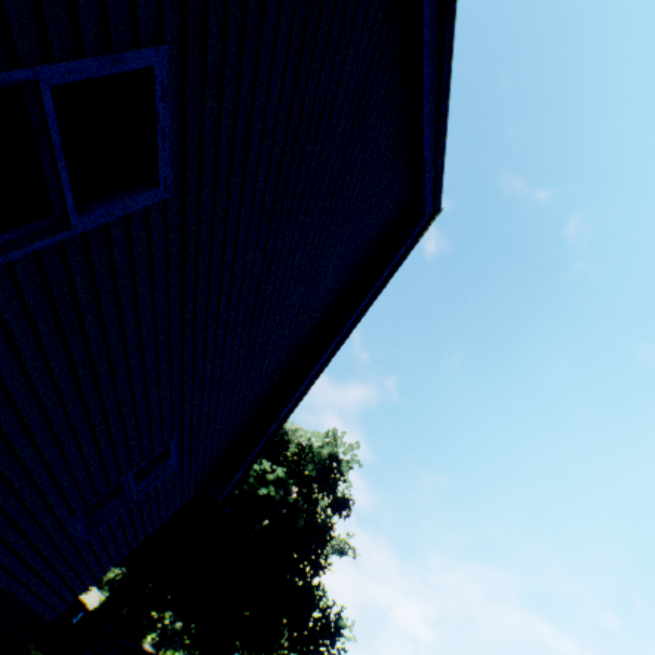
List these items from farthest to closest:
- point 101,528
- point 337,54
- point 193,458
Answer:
point 193,458 > point 101,528 > point 337,54

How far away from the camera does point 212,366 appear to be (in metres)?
6.20

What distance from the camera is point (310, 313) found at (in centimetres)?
789

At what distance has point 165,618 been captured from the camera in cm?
7486

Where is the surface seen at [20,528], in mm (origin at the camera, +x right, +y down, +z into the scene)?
(-3241, 2134, 4916)

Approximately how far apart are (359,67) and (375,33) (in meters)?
0.29

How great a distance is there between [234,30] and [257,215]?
174cm

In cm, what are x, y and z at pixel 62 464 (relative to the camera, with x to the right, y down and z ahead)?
(-270, 142, 482)

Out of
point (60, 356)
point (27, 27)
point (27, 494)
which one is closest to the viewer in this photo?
point (27, 27)

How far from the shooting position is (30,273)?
10.4 feet

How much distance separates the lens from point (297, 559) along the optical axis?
31.5m

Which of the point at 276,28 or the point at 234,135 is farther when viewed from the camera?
the point at 234,135

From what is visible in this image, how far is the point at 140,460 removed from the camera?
20.4ft

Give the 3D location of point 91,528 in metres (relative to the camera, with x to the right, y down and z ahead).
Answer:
(-3.29, 2.82, 6.46)

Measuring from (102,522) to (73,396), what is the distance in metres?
3.27

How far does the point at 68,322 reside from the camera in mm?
3706

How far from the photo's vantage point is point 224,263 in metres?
4.92

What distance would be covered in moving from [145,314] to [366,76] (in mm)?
3123

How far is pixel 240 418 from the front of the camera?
846 centimetres

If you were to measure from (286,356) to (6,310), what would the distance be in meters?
5.33

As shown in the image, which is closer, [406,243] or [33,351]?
[33,351]

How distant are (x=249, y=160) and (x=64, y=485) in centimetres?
391

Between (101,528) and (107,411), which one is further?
(101,528)
